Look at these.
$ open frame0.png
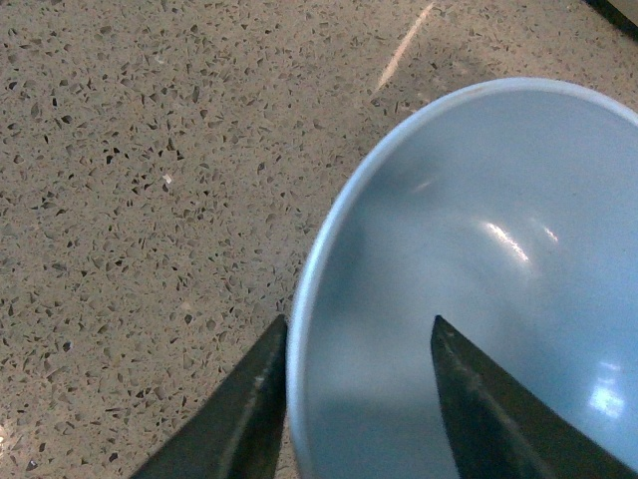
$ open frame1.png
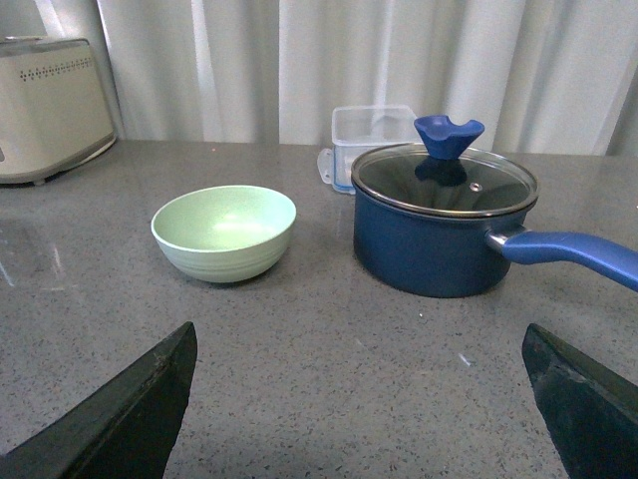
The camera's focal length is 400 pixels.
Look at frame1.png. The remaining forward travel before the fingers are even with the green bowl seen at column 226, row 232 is 29.9 cm.
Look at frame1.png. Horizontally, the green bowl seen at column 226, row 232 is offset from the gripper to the left.
